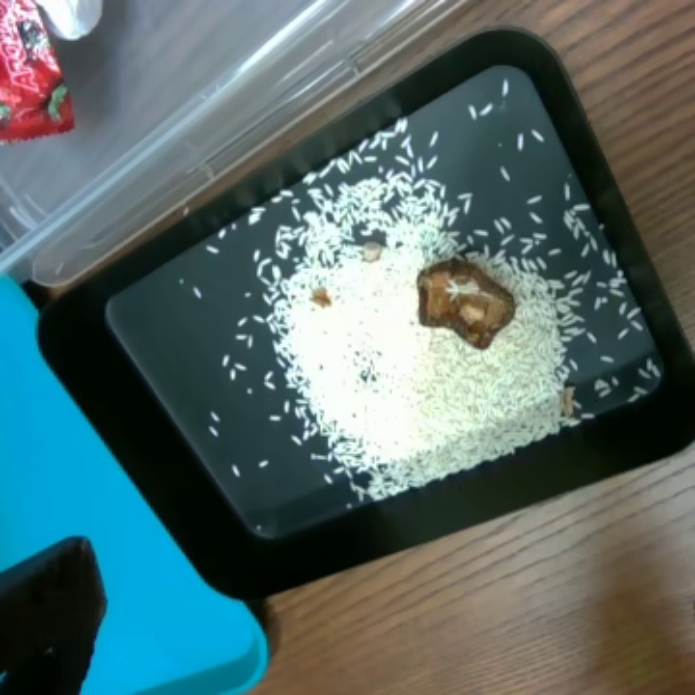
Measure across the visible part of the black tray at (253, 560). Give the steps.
Actual size ≈ 19.6 cm
Edge pixels: (280, 159), (448, 532)
Size in pixels = √((448 − 280)² + (532 − 159)²) = 409 px
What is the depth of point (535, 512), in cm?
33.4
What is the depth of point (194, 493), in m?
0.35
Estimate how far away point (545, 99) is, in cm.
26.0
